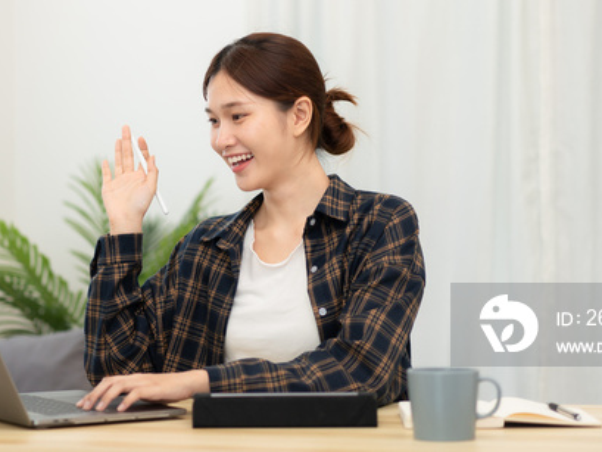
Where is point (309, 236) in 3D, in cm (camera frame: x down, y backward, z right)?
(2, -181, 1)

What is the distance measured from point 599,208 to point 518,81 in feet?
1.44

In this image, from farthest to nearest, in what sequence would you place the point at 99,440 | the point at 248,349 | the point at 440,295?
the point at 440,295, the point at 248,349, the point at 99,440

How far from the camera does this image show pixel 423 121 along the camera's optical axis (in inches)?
127

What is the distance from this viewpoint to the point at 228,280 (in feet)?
6.07

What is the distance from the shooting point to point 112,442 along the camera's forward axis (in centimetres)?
112

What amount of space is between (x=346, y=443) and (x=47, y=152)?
270cm

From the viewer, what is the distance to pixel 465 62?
322 centimetres

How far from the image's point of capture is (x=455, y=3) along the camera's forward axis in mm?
3227

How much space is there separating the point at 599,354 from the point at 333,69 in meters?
1.16

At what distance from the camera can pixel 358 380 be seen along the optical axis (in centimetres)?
150

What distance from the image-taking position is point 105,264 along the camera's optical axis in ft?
5.63

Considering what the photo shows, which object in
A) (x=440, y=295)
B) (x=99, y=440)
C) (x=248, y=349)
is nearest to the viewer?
(x=99, y=440)

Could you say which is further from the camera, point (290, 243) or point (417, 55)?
point (417, 55)

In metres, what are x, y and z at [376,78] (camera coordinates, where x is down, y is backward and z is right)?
(-0.45, -3.25, 0.23)

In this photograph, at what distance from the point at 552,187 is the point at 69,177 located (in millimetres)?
1595

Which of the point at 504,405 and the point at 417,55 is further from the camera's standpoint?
the point at 417,55

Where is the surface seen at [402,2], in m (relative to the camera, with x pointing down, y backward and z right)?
(-0.69, -3.26, 0.31)

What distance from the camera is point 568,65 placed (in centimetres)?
315

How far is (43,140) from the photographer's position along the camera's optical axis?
3.62 m

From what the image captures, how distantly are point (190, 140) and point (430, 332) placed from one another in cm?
102

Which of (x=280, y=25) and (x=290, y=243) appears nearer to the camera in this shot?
(x=290, y=243)

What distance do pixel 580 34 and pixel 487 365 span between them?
1015mm
